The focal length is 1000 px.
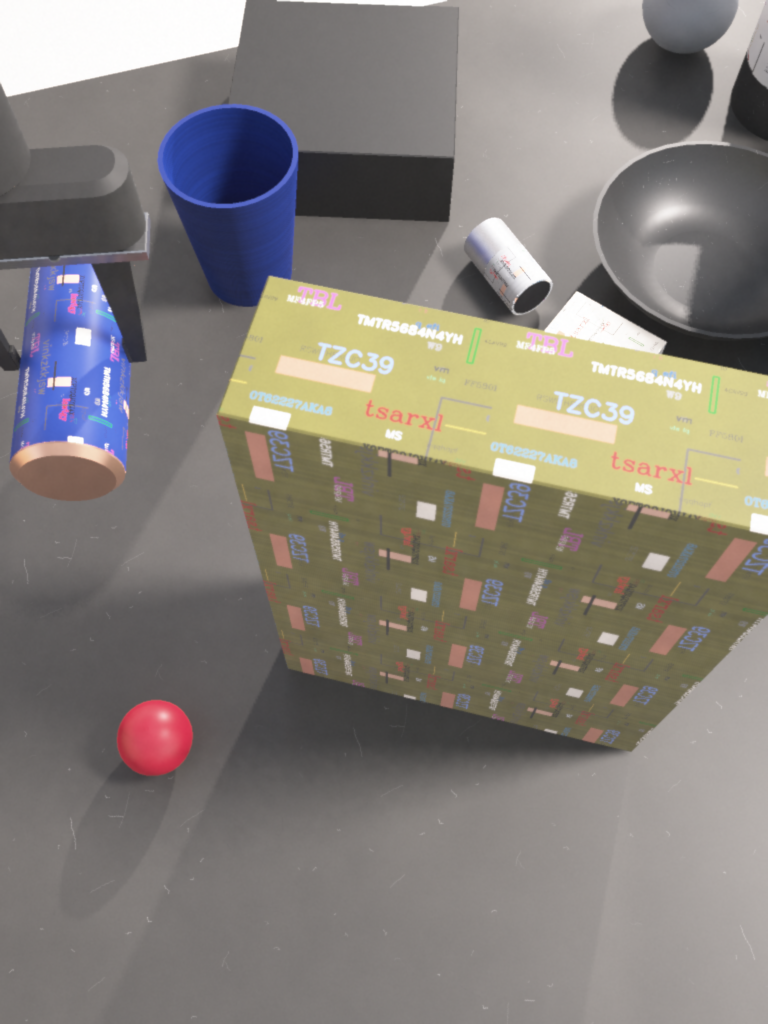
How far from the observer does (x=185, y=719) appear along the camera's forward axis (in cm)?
54.0

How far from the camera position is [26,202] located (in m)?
0.39

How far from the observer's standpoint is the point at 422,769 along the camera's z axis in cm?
55.4

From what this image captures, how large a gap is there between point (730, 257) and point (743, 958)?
0.46 m

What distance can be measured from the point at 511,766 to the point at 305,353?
0.31 meters

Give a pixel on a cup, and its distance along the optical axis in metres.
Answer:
(232, 173), 0.666 metres

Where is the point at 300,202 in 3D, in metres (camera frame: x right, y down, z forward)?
(-0.060, -0.221, 0.716)

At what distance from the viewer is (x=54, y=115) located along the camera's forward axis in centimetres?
77.3

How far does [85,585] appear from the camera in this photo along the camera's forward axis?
602mm

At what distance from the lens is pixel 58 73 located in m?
2.00

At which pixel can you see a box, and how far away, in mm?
[358,102], 693 mm

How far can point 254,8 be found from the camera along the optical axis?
735 millimetres

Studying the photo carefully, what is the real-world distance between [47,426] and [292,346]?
0.17 m

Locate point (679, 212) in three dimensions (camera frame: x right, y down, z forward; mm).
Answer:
(213, -216, 722)

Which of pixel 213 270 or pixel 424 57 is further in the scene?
pixel 424 57

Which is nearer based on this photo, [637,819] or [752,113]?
[637,819]

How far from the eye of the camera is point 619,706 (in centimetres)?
49.3

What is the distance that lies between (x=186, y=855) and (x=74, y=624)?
151 millimetres

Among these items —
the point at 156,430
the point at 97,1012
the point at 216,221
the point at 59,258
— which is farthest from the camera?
the point at 156,430
